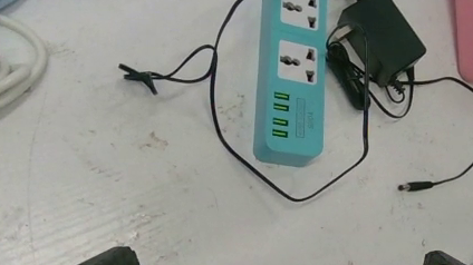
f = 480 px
Drawing a vertical line through the black adapter plug at pixel (x=394, y=48), how many of the socket strip at pixel (x=289, y=98) and the black adapter plug at pixel (x=394, y=48) lie strictly to its right in the picture: none or one? none
If an object sitting exactly at the photo's centre swapped places with the black adapter plug at pixel (x=394, y=48), which way would the black adapter plug at pixel (x=394, y=48) move, right or left? left
